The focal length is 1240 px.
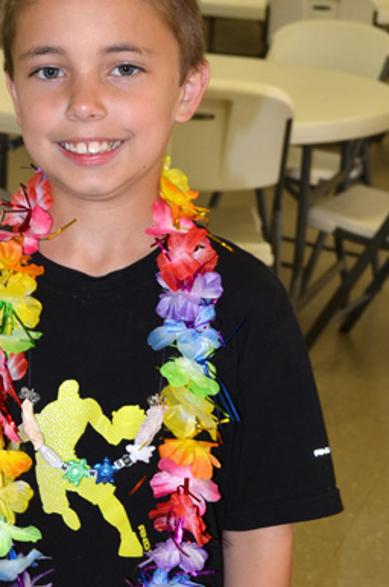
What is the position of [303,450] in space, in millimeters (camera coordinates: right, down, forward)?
(94, 136, 1075)

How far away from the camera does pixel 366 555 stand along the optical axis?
8.71ft

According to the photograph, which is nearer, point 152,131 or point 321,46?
point 152,131

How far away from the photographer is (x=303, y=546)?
266 cm

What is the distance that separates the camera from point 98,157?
105cm

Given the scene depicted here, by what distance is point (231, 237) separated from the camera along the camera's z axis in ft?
10.7

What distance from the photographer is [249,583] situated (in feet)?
3.53

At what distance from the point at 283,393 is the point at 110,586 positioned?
228mm

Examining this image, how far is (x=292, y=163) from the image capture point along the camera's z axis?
14.2 feet

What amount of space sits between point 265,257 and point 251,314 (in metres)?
2.08

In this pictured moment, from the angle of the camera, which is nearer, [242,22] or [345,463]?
[345,463]

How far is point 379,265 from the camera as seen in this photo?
459cm

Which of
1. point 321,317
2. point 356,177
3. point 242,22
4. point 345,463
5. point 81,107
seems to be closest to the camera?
point 81,107

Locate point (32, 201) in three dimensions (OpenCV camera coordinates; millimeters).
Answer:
(-150, -85, 1143)

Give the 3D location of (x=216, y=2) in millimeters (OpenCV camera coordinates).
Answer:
(92, -1237, 5337)

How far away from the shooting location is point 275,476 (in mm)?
1078

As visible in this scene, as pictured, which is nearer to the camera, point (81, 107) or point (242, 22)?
point (81, 107)

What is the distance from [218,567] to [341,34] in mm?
3470

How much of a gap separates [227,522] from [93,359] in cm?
19

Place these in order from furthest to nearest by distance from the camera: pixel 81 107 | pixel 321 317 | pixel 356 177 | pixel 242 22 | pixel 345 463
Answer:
1. pixel 242 22
2. pixel 356 177
3. pixel 321 317
4. pixel 345 463
5. pixel 81 107

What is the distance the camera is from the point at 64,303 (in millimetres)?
1084

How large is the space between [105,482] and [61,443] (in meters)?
0.05

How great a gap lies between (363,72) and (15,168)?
2057 mm
